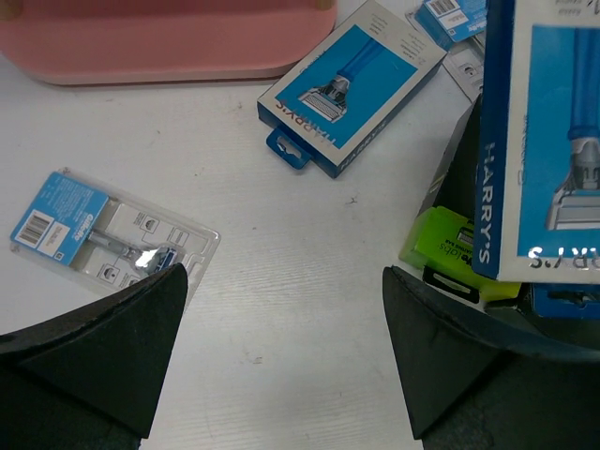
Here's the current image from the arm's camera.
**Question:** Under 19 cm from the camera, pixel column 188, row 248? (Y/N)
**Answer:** N

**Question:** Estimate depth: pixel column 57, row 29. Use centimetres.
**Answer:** approx. 41.4 cm

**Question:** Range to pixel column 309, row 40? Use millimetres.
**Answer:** approx. 410 mm

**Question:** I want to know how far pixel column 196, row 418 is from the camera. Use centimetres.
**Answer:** approx. 33.7 cm

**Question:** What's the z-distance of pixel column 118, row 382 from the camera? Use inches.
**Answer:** approx. 3.7 in

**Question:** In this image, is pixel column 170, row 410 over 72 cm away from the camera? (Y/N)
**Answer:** N

